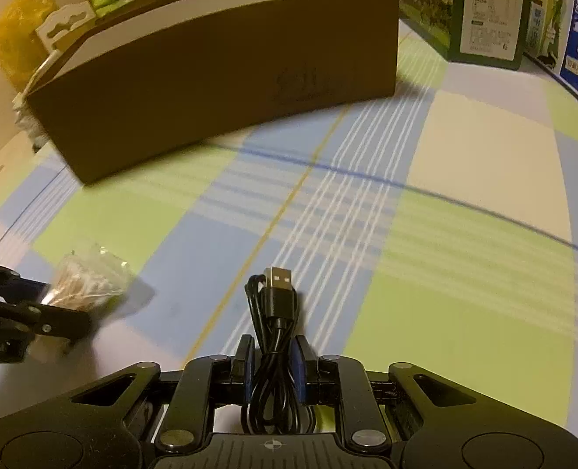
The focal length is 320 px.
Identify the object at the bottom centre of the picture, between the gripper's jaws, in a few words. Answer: A bundled USB cable
Find the depth of the box seen at (208,89). [m] Use a full sentence. Answer: The distance between the lens and the box seen at (208,89) is 0.255 m.
How far is the box seen at (208,89) located from pixel (490,261)? [m] Use a full sentence. Answer: Taking depth into account, the box seen at (208,89) and pixel (490,261) are 0.252 m apart.
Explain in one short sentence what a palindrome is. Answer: A palindrome is a word or phrase that reads the same forwards and backwards.
which of pixel (490,261) and pixel (175,232) does the camera see from farther away
Use a full sentence. Answer: Of the two, pixel (490,261) and pixel (175,232), the farther is pixel (175,232).
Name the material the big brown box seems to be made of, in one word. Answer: Cardboard
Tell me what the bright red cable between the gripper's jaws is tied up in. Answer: The cable is black, not red.
